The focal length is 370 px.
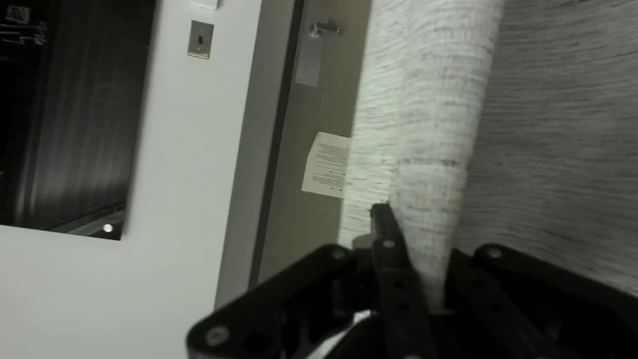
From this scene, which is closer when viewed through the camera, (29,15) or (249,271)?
(29,15)

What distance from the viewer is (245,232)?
1.46 meters

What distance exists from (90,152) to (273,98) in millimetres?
687

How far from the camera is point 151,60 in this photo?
1186 mm

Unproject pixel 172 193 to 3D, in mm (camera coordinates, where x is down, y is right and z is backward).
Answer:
(44, -496, -1229)

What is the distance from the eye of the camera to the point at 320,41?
159.6cm

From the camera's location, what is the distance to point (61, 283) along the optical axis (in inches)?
48.05

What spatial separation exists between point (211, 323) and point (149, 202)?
1.26 meters

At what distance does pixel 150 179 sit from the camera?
1.22 metres

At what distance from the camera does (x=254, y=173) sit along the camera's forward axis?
1.45 meters

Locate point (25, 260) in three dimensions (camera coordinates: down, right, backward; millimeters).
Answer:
(265, -971, -1204)

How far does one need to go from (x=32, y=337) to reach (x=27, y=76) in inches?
33.93

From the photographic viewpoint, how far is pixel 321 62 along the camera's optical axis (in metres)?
1.60

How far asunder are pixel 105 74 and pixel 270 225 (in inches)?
33.06

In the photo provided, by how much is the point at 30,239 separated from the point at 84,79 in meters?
0.55

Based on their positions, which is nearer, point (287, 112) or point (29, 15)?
point (29, 15)

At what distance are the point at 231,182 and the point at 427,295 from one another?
1.19 meters

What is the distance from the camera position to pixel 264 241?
1618mm

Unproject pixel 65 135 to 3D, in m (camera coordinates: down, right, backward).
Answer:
(-0.144, -0.826, -1.187)

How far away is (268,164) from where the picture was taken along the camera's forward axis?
160.0 centimetres

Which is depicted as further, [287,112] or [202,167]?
[287,112]
